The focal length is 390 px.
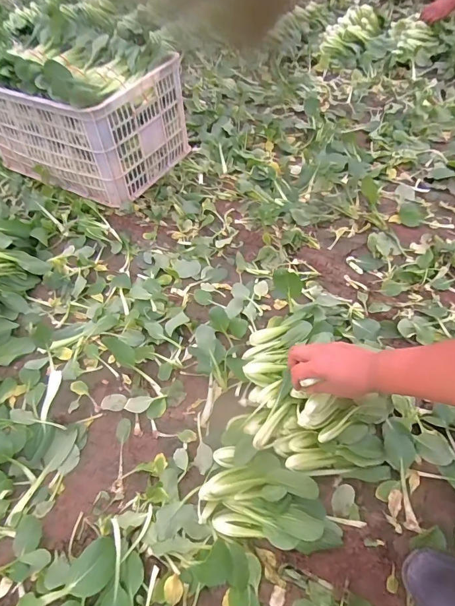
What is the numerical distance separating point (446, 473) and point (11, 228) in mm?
1122

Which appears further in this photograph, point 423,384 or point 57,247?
point 57,247

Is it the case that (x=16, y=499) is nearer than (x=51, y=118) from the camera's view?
Yes

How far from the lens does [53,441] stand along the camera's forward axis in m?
0.76

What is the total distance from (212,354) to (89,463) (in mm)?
311

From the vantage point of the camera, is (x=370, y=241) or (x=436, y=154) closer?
(x=370, y=241)

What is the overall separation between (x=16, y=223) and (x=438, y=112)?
1.40 metres

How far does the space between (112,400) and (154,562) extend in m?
0.31

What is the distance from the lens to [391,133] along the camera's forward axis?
1.29 m

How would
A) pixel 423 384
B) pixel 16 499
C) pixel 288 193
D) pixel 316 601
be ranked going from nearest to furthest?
1. pixel 423 384
2. pixel 316 601
3. pixel 16 499
4. pixel 288 193

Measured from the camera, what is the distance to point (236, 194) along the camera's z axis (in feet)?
3.81

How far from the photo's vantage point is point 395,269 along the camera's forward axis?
976 millimetres

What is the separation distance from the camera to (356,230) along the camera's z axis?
1031 millimetres

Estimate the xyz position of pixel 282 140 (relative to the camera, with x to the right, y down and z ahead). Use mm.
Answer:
(187, -550, 1317)

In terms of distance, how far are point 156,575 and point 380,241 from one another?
876 mm

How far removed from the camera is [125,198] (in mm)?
1154

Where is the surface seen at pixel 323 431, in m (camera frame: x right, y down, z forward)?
(0.162, 0.216, 0.655)

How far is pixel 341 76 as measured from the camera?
159.5 centimetres

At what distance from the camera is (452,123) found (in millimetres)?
1324

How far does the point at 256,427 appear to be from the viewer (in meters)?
0.68

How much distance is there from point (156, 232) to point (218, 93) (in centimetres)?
85.4

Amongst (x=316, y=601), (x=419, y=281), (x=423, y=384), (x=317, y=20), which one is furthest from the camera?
(x=317, y=20)

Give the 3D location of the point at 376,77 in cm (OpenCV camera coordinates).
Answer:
(59.1, -89.8, 156.4)
